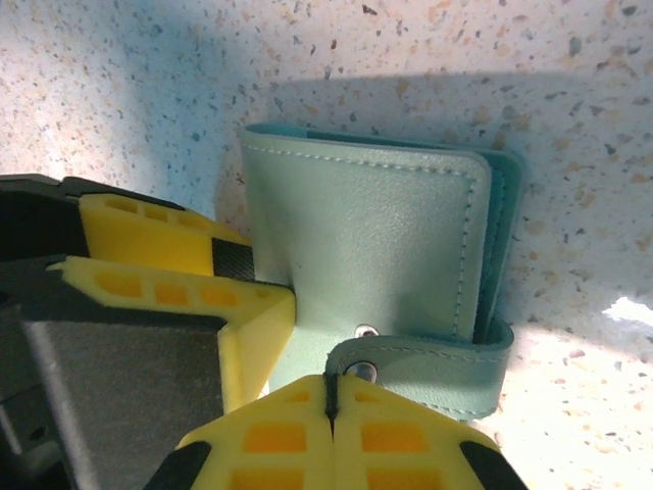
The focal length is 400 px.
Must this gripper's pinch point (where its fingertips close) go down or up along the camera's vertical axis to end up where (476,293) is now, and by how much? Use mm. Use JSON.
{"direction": "up", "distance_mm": 25}

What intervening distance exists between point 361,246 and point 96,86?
142mm

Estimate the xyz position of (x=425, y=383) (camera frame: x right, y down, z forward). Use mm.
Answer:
(24, 33, 98)

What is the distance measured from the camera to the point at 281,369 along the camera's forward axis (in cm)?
14.1

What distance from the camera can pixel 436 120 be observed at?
3.74 inches

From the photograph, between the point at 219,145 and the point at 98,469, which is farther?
the point at 219,145

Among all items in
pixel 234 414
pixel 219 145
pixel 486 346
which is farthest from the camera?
pixel 219 145

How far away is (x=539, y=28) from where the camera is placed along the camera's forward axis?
77 mm

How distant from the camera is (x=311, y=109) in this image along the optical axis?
0.113 metres

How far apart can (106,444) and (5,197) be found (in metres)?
0.071

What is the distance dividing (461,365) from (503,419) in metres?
0.037

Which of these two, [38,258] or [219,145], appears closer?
[38,258]

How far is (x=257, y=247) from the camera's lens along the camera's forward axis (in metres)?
0.128

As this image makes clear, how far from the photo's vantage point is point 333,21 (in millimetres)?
100

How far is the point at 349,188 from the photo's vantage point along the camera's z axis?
0.097 meters

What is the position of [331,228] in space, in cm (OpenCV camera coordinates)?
(0.1, -0.6, 10.6)

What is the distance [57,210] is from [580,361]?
0.477 ft

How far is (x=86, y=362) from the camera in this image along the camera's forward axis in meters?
0.077

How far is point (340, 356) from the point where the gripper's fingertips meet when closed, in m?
0.009

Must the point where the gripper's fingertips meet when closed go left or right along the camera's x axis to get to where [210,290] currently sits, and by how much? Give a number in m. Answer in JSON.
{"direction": "left", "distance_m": 0.031}

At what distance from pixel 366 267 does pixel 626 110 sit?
0.206 feet

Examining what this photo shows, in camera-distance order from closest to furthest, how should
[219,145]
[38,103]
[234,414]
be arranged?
[234,414]
[219,145]
[38,103]

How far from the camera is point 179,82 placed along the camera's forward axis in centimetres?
13.8

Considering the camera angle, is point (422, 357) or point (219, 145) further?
point (219, 145)

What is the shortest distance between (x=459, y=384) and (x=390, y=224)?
4.2 centimetres

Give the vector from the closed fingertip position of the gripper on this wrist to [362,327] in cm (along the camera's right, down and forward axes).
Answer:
(0.8, -1.3, 1.9)

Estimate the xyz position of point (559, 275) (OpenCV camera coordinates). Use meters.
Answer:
(0.054, 0.006, 0.092)
